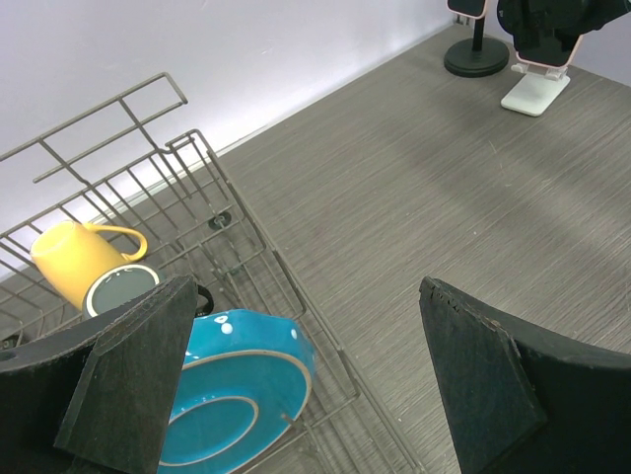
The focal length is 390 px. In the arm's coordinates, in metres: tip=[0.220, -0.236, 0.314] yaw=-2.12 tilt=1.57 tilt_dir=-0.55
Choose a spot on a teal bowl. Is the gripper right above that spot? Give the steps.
Teal bowl: pixel (248, 370)
Spot straight below the gripper: (372, 449)
Gap right in the picture ≈ -0.069 m
Gap up in the picture ≈ 0.020 m
Picture right, in the arm's axes = (cos(yaw), sin(yaw)) = (cos(-2.12), sin(-2.12)) = (-0.522, -0.853)
Picture up, in the arm's axes = (-sin(yaw), cos(yaw)) = (0.853, -0.522)
Move = gap right × picture right + gap up × picture up = -0.069 × (-0.522, -0.853) + 0.020 × (0.853, -0.522) = (0.053, 0.048) m
New position = tip + move = (0.220, -0.236) + (0.053, 0.048) = (0.273, -0.188) m
Length of the move = √(0.053² + 0.048²) = 0.072 m
Lined up (within 0.02 m)? 0.072 ≥ 0.02, so no
